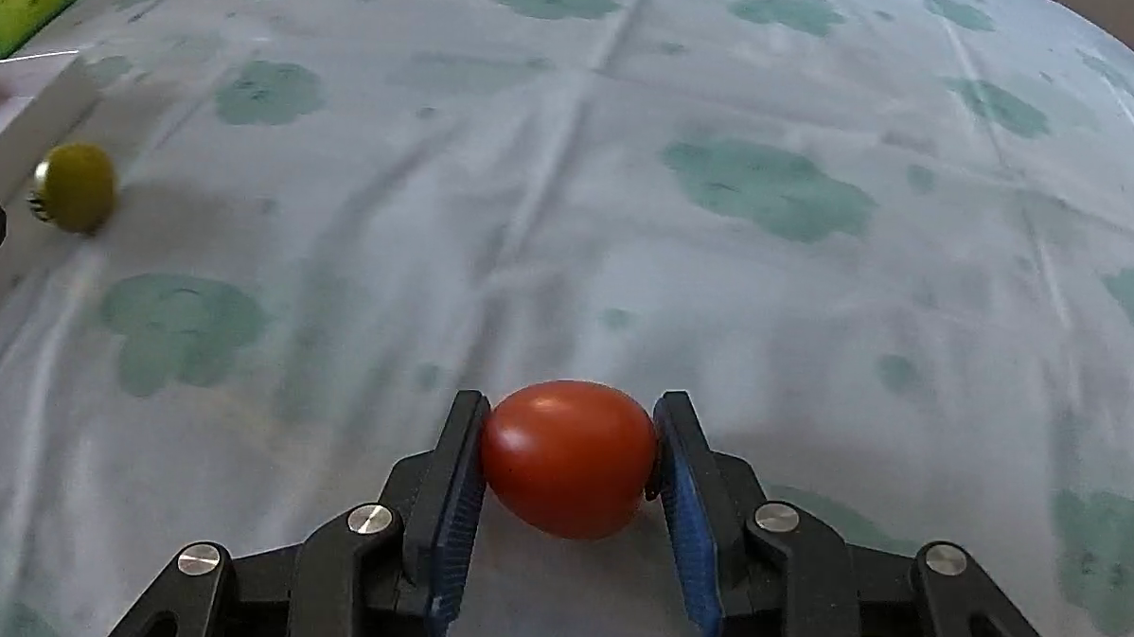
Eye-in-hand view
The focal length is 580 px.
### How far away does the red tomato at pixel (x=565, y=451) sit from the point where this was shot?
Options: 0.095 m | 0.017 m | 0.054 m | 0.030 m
0.095 m

